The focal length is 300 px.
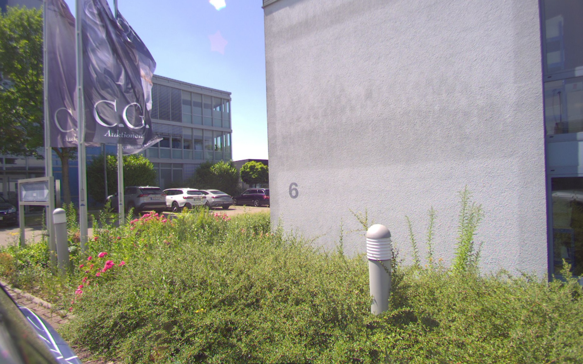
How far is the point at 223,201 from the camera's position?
20.9 metres

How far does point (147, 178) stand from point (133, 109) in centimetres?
1923

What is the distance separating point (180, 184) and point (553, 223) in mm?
26485

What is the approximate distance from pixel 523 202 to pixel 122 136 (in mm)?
7159

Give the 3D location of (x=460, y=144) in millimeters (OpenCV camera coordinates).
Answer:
(3118, -641, 5444)

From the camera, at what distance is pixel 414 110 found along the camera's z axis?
5920 millimetres

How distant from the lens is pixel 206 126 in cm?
3237

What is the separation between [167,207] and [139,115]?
14.9 meters

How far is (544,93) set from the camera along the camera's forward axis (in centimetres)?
475

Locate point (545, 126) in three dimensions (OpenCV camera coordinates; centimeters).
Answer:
(406, -83, 476)

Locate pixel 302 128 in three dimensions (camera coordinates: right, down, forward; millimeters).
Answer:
(387, -1262, 7442)

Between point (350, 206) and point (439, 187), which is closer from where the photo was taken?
point (439, 187)

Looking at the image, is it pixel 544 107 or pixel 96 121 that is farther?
pixel 96 121

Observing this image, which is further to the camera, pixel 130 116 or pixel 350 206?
pixel 350 206

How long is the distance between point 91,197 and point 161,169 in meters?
6.31

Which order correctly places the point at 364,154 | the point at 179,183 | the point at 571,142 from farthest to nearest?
the point at 179,183 > the point at 364,154 > the point at 571,142

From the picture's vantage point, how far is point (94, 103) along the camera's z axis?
5525 mm

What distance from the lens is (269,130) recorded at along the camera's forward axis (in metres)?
8.08

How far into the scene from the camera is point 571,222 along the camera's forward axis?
5.16 m

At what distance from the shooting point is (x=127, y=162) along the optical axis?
72.8ft

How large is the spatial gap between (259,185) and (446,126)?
104 feet

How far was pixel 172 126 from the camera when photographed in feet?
96.0

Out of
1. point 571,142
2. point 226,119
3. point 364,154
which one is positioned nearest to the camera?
point 571,142
